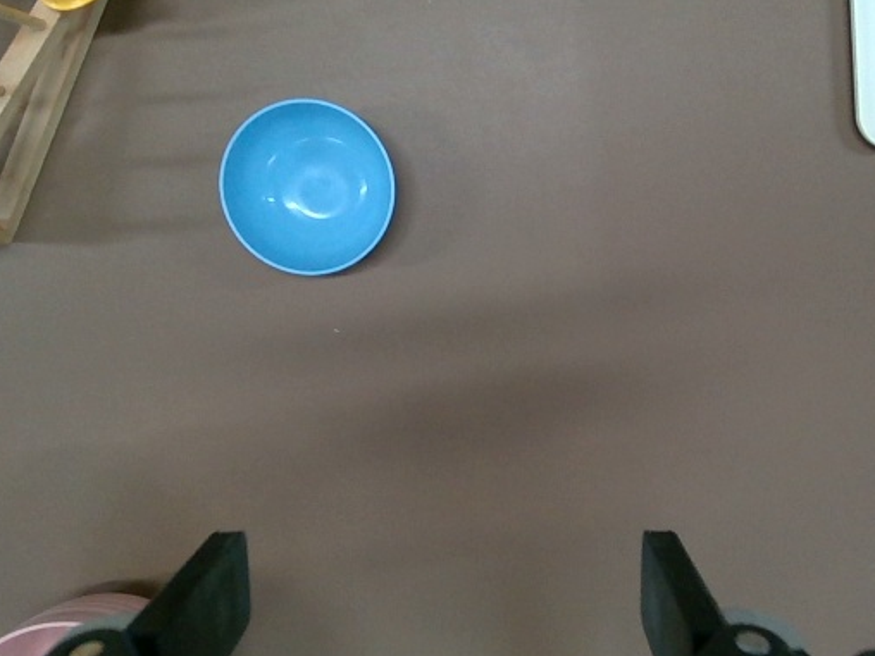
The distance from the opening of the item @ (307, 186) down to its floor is 0.037 m.
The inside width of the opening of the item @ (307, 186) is 0.126 m.
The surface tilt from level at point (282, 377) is 0°.
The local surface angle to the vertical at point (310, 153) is 75°.
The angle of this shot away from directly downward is 13°.
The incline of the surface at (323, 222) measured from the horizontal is 11°.
